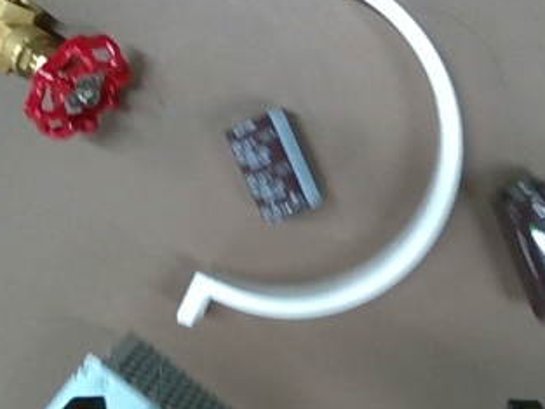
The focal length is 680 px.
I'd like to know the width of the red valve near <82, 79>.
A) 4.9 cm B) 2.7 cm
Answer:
A)
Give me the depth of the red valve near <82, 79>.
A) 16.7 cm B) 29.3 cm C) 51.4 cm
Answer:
B)
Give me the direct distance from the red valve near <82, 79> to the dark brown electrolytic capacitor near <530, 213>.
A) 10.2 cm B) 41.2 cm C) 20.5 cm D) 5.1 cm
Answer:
C)
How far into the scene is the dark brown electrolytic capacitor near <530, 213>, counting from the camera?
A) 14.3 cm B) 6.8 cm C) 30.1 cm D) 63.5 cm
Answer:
C)
